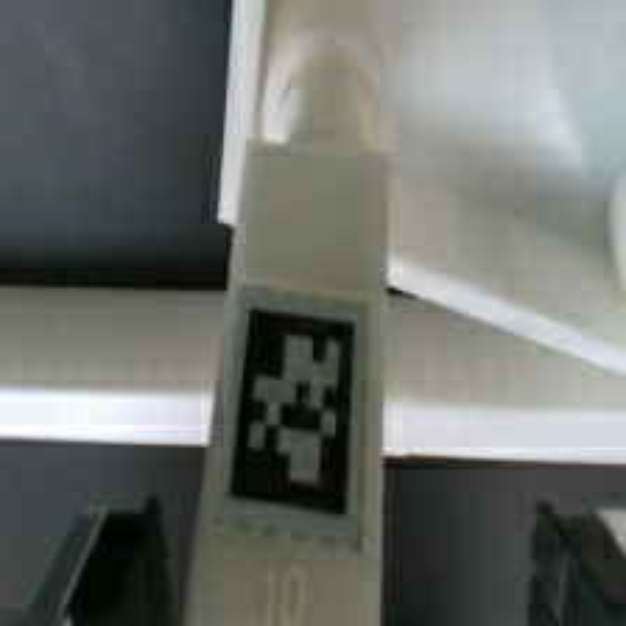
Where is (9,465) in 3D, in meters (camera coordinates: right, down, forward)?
(-0.180, 0.052, 0.258)

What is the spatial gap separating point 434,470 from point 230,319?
0.601 ft

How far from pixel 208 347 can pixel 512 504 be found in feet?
0.589

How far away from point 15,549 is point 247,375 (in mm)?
319

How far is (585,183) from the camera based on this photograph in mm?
147

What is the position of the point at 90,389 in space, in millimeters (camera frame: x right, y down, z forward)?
(-87, 18, 171)

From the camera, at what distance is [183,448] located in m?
0.241

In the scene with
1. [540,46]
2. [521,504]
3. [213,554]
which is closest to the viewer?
[213,554]

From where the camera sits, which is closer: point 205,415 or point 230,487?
point 230,487

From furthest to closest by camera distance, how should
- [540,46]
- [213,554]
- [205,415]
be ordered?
[205,415]
[540,46]
[213,554]

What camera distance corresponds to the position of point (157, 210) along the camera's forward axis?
0.166 meters

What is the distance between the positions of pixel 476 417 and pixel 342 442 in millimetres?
106

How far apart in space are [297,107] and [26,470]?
24.4 centimetres

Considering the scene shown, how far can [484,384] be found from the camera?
6.54 inches

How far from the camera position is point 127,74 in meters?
0.141

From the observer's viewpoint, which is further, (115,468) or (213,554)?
(115,468)

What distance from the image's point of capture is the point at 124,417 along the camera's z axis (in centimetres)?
17.4

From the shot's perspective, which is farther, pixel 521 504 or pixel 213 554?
pixel 521 504

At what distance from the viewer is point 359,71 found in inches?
3.97

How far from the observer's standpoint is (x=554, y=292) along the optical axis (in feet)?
0.479

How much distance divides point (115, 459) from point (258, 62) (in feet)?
0.643

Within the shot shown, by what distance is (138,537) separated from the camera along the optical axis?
0.247 feet

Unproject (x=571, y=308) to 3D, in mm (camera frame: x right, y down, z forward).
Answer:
(83, 0, 144)
